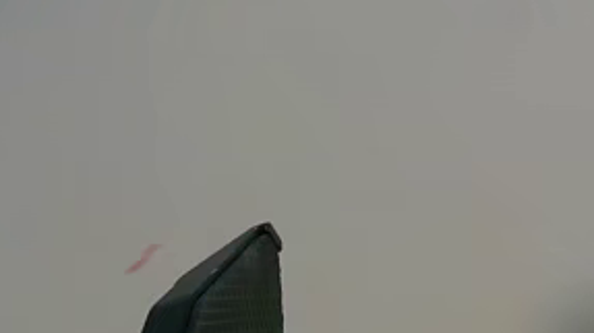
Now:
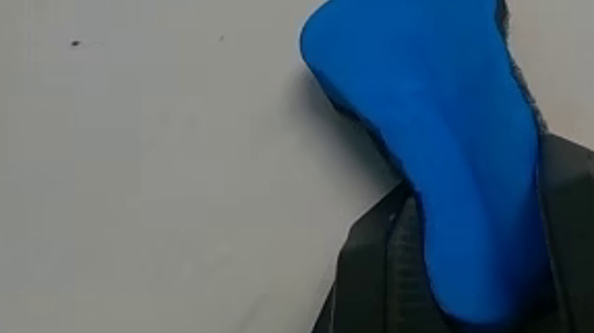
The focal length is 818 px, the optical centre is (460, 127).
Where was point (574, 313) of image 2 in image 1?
on the gripper
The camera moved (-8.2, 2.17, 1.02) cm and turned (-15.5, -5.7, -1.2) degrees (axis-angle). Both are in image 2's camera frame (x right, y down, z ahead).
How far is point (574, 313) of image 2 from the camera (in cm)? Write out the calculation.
Match in image 1: it moves with the camera, so can't triangulate
Depth ≈ 9.3 cm
